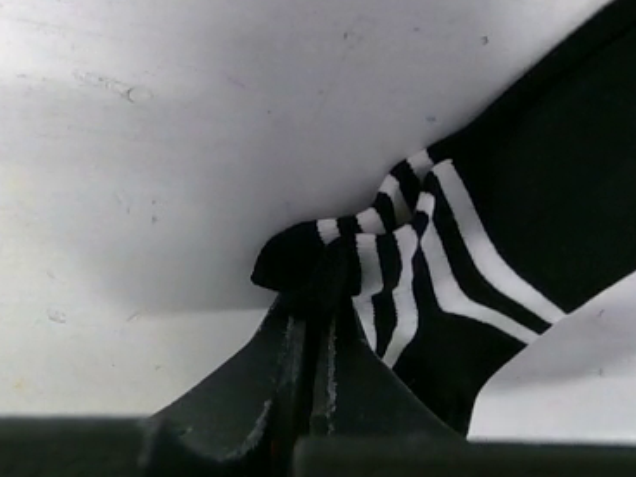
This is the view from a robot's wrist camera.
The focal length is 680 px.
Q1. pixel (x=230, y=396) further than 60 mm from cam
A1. yes

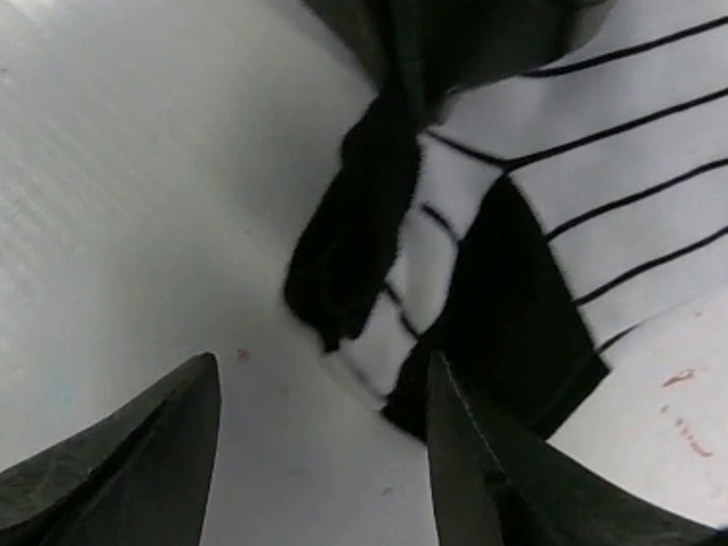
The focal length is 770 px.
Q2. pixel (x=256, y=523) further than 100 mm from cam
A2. yes

